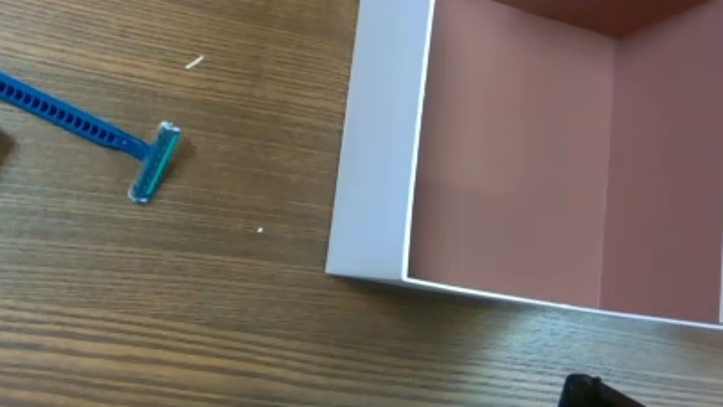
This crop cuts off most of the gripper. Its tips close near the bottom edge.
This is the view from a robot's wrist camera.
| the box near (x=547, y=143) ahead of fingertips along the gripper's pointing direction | 27.9 cm |
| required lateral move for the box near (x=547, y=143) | right |
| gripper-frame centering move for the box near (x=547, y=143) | 17.3 cm to the right, then 6.1 cm down |
